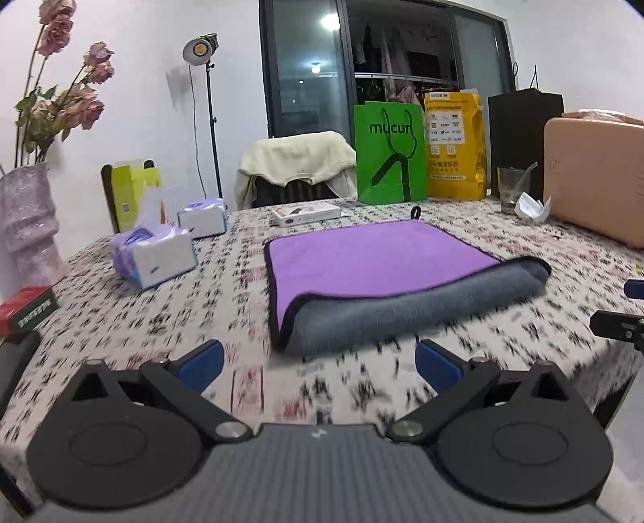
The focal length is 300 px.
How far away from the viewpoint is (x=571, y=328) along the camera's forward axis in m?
0.199

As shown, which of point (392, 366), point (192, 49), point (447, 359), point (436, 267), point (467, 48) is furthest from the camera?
point (467, 48)

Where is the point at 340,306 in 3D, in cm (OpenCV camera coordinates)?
(1.6, 3.1, 24.3)

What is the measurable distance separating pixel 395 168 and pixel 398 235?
1.129 feet

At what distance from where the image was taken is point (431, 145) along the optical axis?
2.446ft

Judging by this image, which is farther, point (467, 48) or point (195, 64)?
point (467, 48)

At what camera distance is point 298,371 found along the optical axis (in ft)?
0.676

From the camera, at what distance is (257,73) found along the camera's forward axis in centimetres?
177.2

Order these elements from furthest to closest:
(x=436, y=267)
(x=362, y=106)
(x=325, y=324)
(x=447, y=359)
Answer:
(x=362, y=106) → (x=436, y=267) → (x=325, y=324) → (x=447, y=359)

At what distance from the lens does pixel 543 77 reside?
1904mm

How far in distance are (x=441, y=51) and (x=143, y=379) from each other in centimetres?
432.4

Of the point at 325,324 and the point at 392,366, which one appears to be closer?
the point at 392,366

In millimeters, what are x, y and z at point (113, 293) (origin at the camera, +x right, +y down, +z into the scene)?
(-295, 36, 354)

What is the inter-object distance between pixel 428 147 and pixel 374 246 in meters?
0.496

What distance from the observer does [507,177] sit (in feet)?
1.891

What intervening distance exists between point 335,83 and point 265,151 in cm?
107.7

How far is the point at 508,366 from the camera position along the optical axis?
7.01 inches

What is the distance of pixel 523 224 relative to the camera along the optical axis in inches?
20.18

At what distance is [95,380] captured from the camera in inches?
2.80

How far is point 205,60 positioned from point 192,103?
0.310 m

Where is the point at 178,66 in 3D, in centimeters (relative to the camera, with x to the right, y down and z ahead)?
(-92.0, -131.1, 146.2)

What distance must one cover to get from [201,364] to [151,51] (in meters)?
1.769

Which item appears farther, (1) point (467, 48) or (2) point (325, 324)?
(1) point (467, 48)
